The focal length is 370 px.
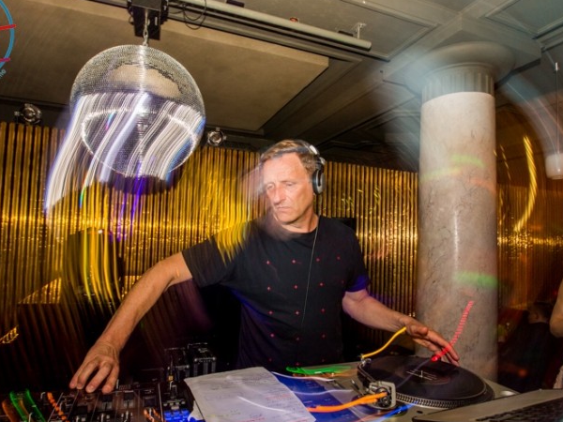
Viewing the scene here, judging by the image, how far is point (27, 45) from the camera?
3.37m

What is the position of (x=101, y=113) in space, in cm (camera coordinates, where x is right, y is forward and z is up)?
(-108, 220, 58)

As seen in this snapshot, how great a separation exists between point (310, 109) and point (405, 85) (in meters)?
1.49

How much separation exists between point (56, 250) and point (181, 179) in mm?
1398

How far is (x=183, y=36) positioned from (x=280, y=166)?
200 centimetres

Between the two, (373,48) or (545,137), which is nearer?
(373,48)

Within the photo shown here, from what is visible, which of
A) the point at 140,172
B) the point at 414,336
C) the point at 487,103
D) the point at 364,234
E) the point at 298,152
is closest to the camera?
the point at 414,336

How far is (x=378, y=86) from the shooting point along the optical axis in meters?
4.38

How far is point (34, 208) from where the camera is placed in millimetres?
3530

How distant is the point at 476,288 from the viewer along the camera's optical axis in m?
3.35

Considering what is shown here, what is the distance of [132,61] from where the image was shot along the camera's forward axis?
6.16 feet

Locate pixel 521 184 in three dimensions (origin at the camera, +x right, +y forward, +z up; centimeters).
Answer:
(501, 782, 56)

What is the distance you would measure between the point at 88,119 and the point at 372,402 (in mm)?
2122

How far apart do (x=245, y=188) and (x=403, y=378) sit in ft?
11.0

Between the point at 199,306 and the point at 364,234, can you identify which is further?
the point at 364,234

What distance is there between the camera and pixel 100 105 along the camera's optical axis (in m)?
2.14

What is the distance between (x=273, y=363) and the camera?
1.77 meters

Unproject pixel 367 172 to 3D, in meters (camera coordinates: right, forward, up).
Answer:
(1.12, 4.88, 0.51)

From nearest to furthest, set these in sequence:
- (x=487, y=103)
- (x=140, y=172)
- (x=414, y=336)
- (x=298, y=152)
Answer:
1. (x=414, y=336)
2. (x=298, y=152)
3. (x=140, y=172)
4. (x=487, y=103)

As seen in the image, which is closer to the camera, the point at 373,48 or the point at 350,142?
the point at 373,48

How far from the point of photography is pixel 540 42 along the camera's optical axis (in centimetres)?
339

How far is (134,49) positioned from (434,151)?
2803 mm

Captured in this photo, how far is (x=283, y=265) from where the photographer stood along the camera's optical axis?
1.93 meters
